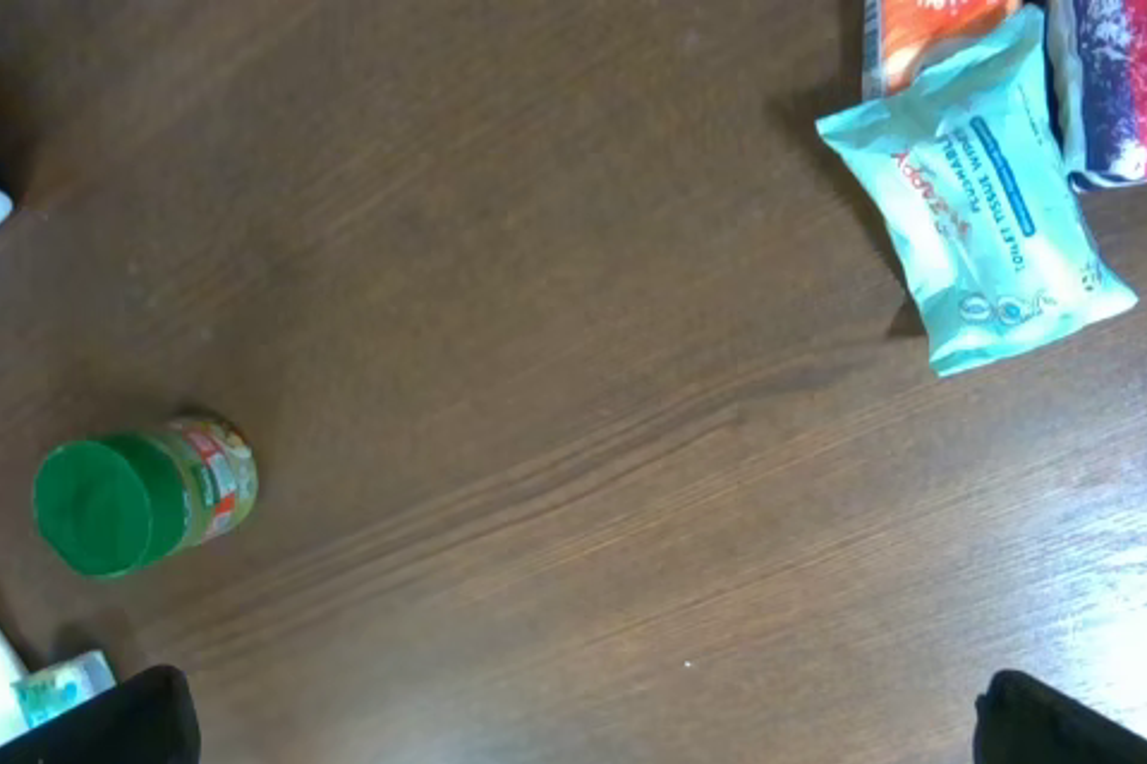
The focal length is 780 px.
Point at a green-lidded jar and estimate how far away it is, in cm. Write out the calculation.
Location: (144, 492)
Endpoints: (132, 433), (160, 560)
Size in pixels = √((160 - 132)² + (560 - 433)²) = 130 px
Physical size ≈ 6.0 cm
Depth = focal length × physical size / size in pixels = 780 × 6.0 / 130 = 36.0 cm
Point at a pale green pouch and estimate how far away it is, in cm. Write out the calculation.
Location: (949, 147)
Endpoints: (929, 68), (1057, 335)
Size in pixels = √((1057 - 929)² + (335 - 68)²) = 296 px
Physical size ≈ 11.4 cm
Depth = focal length × physical size / size in pixels = 780 × 11.4 / 296 = 30.0 cm
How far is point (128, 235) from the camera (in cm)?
42.0
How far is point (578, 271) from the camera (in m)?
0.371
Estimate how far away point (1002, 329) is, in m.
0.300
